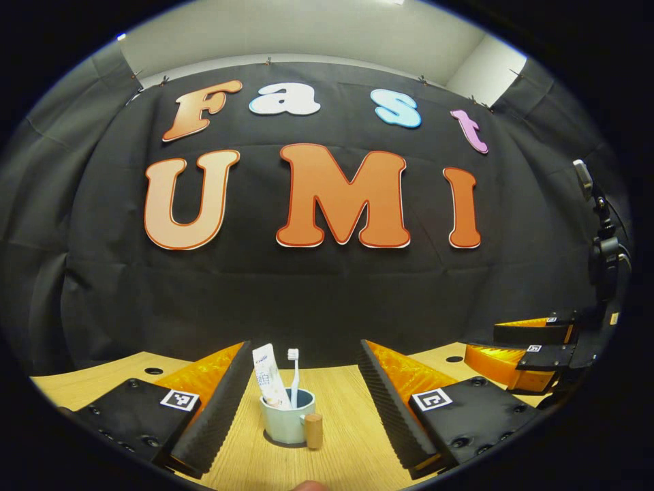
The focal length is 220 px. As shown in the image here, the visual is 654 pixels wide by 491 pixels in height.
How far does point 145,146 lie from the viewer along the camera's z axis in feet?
1.578

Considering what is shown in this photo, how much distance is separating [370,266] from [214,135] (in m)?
0.638

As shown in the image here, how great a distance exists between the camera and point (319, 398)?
14.78 inches

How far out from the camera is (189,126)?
1.674ft

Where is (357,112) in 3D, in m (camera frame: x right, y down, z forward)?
(0.118, -0.511, 0.607)

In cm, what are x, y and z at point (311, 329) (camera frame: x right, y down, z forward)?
(-3.6, 24.9, 52.9)

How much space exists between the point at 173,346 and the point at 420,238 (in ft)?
2.692

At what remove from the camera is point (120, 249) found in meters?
0.440

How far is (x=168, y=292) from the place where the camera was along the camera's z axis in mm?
467

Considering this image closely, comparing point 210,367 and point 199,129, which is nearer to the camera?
point 210,367

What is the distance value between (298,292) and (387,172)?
46.1 cm

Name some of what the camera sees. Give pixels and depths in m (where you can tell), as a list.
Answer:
- pale cup (284, 424)
- wooden desktop (345, 454)
- white toothpaste tube (267, 385): 0.254 m
- wooden handle (313, 431)
- white toothbrush (294, 390)

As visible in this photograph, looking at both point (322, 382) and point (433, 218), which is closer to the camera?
point (322, 382)

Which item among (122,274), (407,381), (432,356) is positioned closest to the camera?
(407,381)

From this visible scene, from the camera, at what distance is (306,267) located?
53.9 cm

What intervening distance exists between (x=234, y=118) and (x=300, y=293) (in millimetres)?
635

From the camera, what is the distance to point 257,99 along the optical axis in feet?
1.804

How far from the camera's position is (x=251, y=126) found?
542 millimetres
